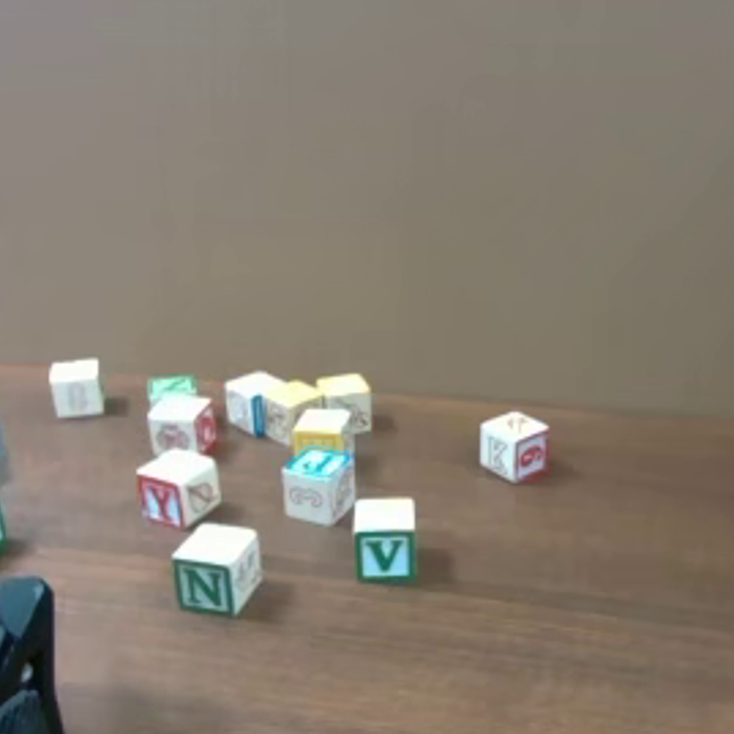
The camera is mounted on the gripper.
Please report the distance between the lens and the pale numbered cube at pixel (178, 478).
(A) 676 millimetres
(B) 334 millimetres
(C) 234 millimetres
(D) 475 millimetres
(D) 475 millimetres
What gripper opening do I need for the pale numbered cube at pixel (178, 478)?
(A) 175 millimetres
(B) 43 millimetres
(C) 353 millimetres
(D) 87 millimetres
(B) 43 millimetres
